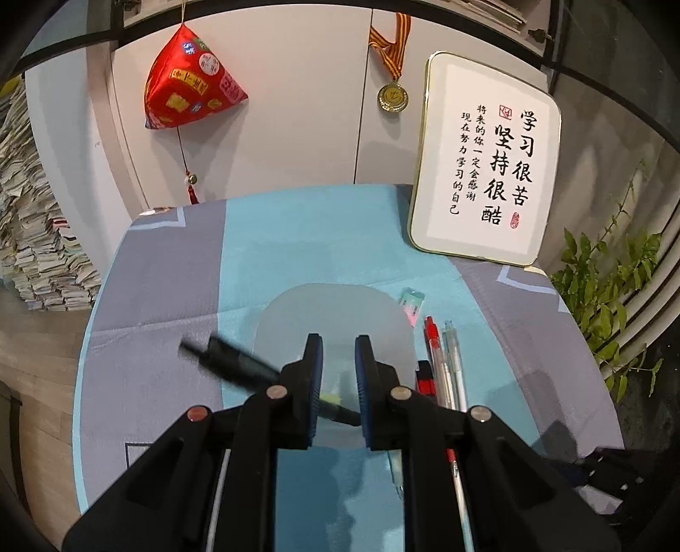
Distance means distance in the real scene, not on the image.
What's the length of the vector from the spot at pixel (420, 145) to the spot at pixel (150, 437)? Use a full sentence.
The spot at pixel (420, 145) and the spot at pixel (150, 437) are 36.9 centimeters apart.
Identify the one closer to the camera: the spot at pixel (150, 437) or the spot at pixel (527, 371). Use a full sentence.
Between the spot at pixel (150, 437) and the spot at pixel (527, 371), the one closer to the camera is the spot at pixel (150, 437).
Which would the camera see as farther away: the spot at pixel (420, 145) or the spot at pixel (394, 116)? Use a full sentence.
As for the spot at pixel (420, 145) and the spot at pixel (394, 116), the farther away is the spot at pixel (394, 116).
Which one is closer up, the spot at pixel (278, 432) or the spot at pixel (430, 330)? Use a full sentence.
Comparing how far the spot at pixel (278, 432) and the spot at pixel (430, 330) are from the camera, the nearer is the spot at pixel (278, 432).
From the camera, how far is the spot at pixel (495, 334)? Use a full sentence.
The distance from the camera to the spot at pixel (495, 334) is 22.2 centimeters.
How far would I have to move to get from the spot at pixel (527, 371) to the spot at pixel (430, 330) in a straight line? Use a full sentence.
A straight line from the spot at pixel (527, 371) to the spot at pixel (430, 330) would be 11.6 centimeters long.
